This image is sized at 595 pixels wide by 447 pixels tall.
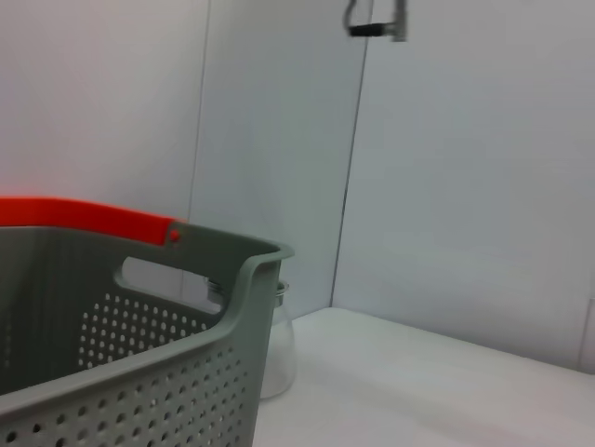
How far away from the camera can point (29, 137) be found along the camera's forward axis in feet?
1.513

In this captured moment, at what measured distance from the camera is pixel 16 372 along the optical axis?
0.472m

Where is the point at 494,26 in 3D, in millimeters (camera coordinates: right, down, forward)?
(296, -294, 835)

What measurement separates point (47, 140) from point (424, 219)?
599mm

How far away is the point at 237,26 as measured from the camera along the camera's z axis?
0.649m

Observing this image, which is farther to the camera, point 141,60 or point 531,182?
point 531,182

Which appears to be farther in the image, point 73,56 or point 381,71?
point 381,71

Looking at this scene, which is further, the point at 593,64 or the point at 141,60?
the point at 593,64

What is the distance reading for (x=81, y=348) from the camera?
485 mm

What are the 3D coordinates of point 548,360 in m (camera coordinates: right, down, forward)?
(0.375, 0.195, 0.834)

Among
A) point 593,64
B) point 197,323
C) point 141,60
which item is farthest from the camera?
point 593,64

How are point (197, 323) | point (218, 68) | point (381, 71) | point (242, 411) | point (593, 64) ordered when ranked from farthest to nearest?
point (381, 71)
point (593, 64)
point (218, 68)
point (197, 323)
point (242, 411)

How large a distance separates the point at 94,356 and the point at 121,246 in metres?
0.098

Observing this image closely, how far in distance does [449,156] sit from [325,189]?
0.197m

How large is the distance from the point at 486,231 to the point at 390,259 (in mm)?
159

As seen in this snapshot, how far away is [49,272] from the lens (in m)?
0.476

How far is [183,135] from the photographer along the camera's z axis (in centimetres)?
60.6

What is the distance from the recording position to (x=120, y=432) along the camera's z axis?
0.252 meters

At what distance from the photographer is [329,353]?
2.445 ft

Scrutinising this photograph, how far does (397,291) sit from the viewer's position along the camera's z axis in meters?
0.932

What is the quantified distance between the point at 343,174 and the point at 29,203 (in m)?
0.565

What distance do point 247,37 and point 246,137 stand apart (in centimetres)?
11.6

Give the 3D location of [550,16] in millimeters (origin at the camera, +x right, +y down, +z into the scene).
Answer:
(363, -295, 799)
